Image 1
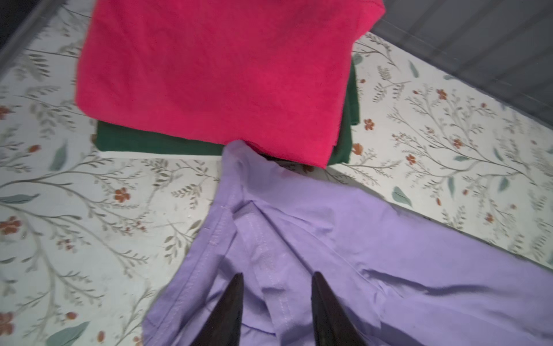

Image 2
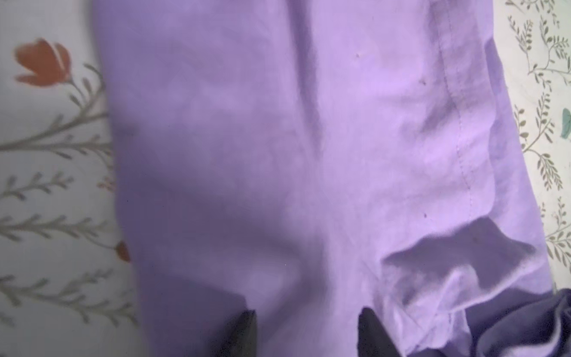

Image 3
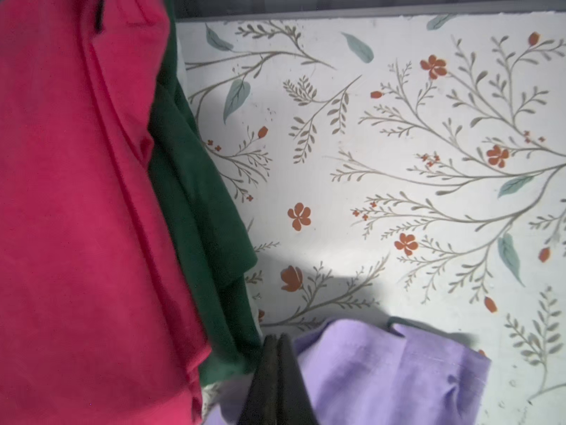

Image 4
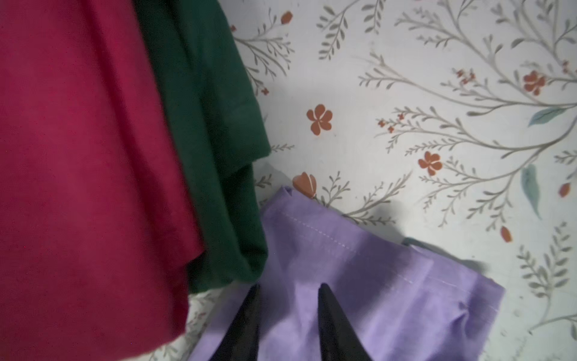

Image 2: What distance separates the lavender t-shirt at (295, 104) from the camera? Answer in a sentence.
From where the picture was taken, the lavender t-shirt at (295, 104) is about 0.119 meters away.
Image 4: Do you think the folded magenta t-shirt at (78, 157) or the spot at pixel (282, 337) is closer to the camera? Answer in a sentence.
Of the spot at pixel (282, 337) and the folded magenta t-shirt at (78, 157), the one nearer the lens is the folded magenta t-shirt at (78, 157).
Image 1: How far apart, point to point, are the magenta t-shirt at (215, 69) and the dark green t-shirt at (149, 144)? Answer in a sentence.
The magenta t-shirt at (215, 69) and the dark green t-shirt at (149, 144) are 0.086 meters apart.
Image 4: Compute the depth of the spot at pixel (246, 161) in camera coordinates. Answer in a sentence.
Seen from the camera, the spot at pixel (246, 161) lies at a depth of 0.086 meters.
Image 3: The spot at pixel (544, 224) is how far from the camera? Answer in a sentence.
The z-distance from the camera to the spot at pixel (544, 224) is 0.168 meters.
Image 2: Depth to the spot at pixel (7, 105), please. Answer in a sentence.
The camera's distance to the spot at pixel (7, 105) comes out to 0.096 meters.
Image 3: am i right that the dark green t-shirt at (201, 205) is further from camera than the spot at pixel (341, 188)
no
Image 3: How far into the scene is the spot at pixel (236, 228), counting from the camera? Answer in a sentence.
The estimated depth of the spot at pixel (236, 228) from the camera is 0.129 meters.
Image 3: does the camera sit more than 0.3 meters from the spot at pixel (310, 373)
no
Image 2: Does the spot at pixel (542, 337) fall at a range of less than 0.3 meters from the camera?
yes
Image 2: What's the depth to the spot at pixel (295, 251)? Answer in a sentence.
Along the camera's viewing axis, the spot at pixel (295, 251) is 0.111 meters out.
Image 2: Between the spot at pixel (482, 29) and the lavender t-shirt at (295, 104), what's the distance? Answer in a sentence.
Between the spot at pixel (482, 29) and the lavender t-shirt at (295, 104), the distance is 0.141 meters.
